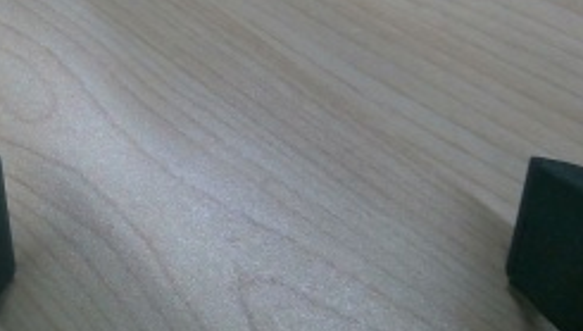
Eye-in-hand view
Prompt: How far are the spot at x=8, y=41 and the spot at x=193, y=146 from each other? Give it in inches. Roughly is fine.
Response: It's about 2 in.

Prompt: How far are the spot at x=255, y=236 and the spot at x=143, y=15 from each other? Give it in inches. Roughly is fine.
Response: It's about 2 in.

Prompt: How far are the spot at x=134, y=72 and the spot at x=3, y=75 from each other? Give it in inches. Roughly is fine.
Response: It's about 1 in.

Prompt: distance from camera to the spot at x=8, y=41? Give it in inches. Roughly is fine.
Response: Looks like 4 in.

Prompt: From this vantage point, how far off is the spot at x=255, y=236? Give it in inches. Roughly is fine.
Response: Maybe 4 in.

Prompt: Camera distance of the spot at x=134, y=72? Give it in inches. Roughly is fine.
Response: Somewhere near 4 in.

